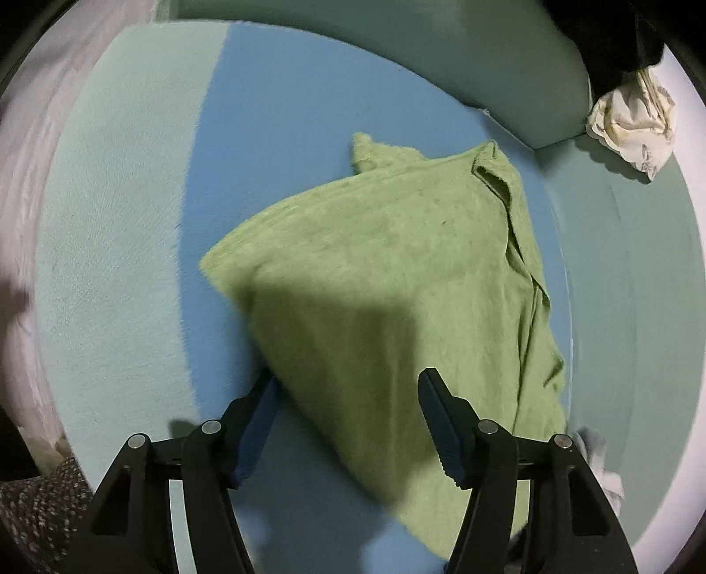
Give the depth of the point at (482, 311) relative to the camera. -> Looks like 18.0 cm.
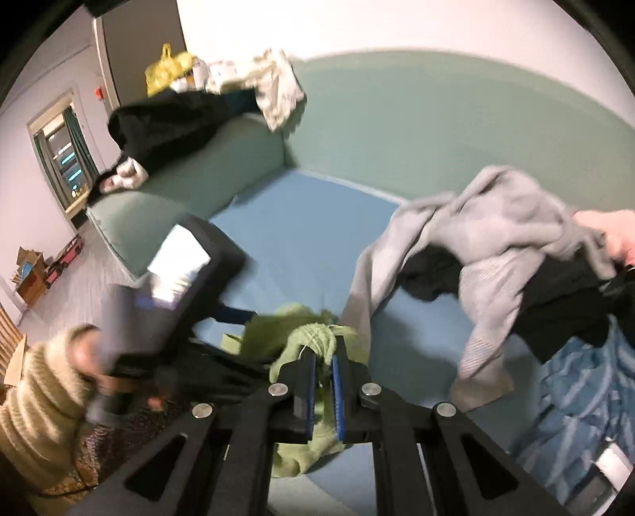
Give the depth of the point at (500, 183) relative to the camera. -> Looks like 27.1 cm.
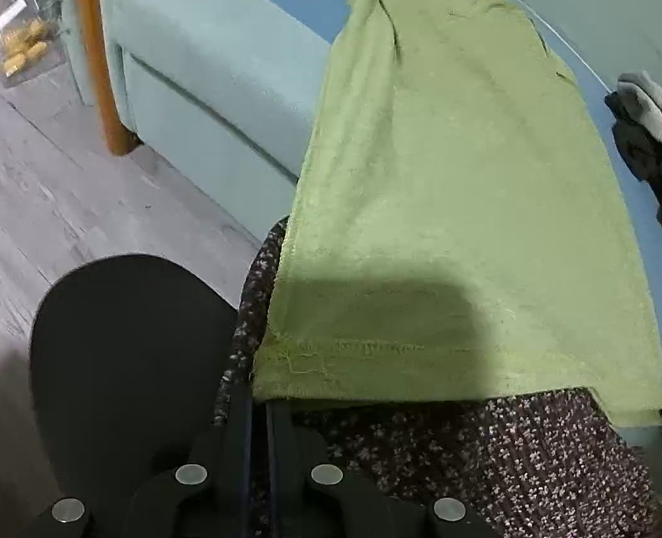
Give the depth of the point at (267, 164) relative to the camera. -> Looks like 36.3 cm.
